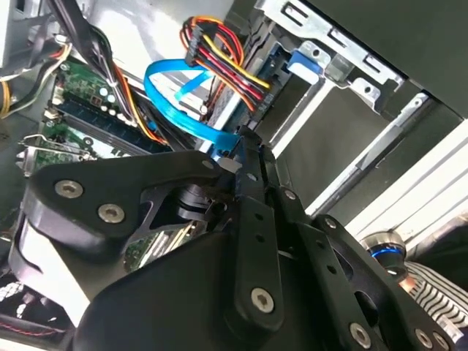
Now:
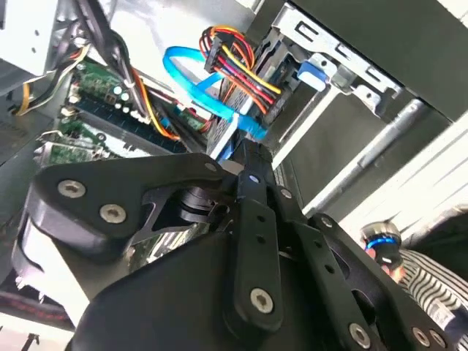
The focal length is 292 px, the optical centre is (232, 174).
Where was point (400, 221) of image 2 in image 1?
[404, 231]
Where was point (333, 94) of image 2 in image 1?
[328, 89]
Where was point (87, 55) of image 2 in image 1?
[70, 54]
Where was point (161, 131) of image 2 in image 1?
[149, 134]
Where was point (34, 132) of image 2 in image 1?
[15, 136]
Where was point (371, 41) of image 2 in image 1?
[369, 24]
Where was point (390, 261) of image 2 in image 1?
[394, 273]
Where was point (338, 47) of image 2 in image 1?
[331, 33]
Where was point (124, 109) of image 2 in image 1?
[111, 111]
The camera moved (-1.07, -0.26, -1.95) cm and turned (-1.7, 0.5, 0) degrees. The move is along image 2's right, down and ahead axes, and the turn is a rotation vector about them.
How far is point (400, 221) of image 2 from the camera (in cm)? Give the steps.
In image 1: (404, 231)
Lens distortion: small
Corrected for the turn = (404, 231) rotated by (1.7, -0.5, 0) degrees = (400, 222)
Shift in y = 222 - 221 = 1 px, too small to triangulate
Depth by eye ≈ 45.9 cm
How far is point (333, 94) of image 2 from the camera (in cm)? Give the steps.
In image 1: (328, 89)
Lens distortion: small
Corrected for the turn = (328, 89) rotated by (1.7, -0.5, 0) degrees = (326, 80)
Shift in y = 80 - 94 = -14 px
Pixels from centre = 80 - 174 = -94 px
Depth = (focal length * move down - pixels from centre * move ahead) / shift = (292 * (-0.26) - (-94) * (-1.95)) / (-14) = (-75.92 - 183.3) / (-14) = -259.22 / (-14) = 18.5 cm
